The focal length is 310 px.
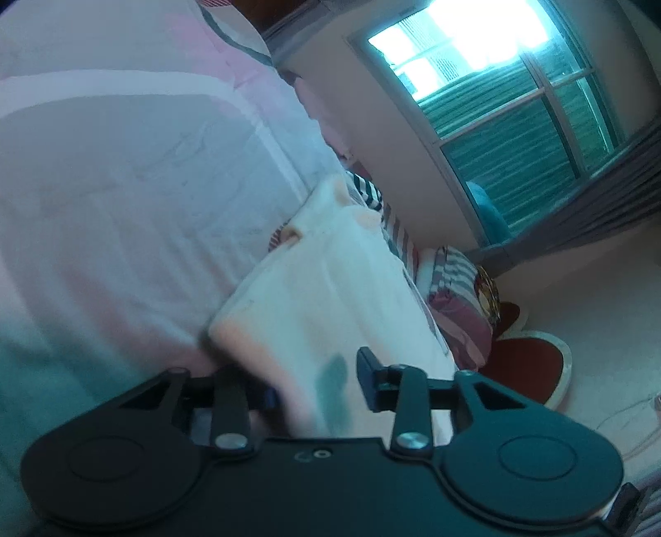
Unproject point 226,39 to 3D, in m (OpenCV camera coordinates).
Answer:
(-0.108, -0.265, 0.251)

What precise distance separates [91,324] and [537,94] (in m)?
2.245

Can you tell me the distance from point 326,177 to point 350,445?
278 millimetres

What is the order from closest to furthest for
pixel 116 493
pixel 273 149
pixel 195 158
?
pixel 116 493 → pixel 195 158 → pixel 273 149

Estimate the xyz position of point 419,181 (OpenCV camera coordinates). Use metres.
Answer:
(0.588, -0.592, 1.753)

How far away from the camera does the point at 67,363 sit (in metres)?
0.064

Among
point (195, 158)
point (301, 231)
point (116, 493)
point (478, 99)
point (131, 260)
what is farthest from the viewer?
point (478, 99)

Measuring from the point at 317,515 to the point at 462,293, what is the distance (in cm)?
151.7

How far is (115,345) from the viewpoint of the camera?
0.080 m

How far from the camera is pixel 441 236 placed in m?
1.880

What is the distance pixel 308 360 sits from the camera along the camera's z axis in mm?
141

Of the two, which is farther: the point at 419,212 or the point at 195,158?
the point at 419,212

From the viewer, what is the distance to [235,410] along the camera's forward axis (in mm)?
74

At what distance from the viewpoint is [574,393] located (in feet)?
3.497

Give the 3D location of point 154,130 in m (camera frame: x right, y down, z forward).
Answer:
(-0.087, -0.076, 0.128)

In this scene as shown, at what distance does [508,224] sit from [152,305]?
7.419 feet

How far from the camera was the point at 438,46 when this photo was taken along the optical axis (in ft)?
4.717

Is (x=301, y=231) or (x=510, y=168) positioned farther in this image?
(x=510, y=168)

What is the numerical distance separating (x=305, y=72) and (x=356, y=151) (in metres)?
0.596

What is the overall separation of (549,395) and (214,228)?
5.328 feet

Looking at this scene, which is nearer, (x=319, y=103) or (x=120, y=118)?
(x=120, y=118)

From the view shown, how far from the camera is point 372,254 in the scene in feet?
0.926

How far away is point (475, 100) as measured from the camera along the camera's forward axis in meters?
1.529
